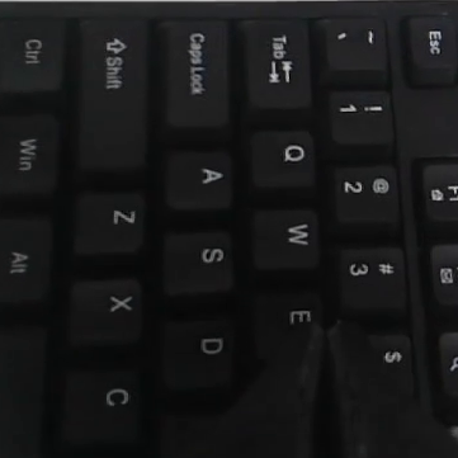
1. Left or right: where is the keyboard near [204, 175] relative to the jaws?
left
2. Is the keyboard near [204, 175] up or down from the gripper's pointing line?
up
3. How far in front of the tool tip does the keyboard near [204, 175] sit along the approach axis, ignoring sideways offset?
35 millimeters
